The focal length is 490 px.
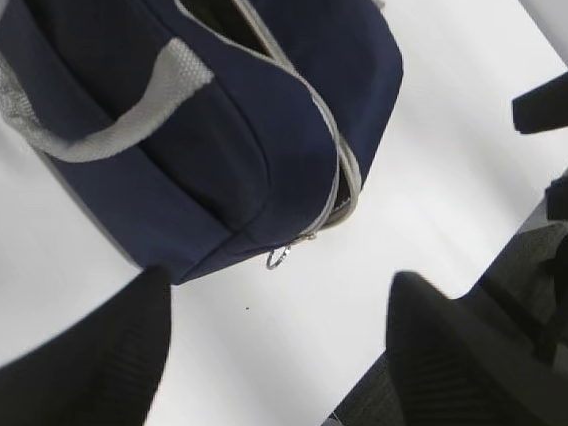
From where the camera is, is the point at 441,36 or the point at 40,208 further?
the point at 441,36

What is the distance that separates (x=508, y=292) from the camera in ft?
4.338

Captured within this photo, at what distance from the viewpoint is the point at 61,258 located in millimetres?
318

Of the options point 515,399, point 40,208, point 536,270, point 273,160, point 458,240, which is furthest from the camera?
point 536,270

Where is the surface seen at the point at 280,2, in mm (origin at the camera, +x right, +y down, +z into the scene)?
(-1, -80, 185)

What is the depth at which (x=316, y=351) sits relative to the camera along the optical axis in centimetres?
36.9

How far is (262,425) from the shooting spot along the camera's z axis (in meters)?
0.340

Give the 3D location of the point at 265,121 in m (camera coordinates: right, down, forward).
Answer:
(-0.006, -0.031, 0.167)

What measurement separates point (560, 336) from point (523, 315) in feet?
3.081

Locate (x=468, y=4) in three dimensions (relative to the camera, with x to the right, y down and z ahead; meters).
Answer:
(0.208, -0.235, 0.551)

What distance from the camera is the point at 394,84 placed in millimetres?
211

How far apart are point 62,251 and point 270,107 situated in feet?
0.703

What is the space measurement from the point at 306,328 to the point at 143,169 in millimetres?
196

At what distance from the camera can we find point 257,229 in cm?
21.0

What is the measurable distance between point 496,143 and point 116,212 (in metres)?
0.389

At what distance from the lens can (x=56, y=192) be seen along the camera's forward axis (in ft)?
1.075

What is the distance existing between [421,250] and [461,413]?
359 millimetres

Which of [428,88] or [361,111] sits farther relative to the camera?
[428,88]

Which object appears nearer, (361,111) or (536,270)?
(361,111)

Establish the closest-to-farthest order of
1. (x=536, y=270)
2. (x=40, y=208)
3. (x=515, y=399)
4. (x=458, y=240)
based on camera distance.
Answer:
1. (x=515, y=399)
2. (x=40, y=208)
3. (x=458, y=240)
4. (x=536, y=270)

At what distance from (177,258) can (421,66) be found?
0.341 m

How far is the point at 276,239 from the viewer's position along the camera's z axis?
21.9cm

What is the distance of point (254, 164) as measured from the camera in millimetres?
177
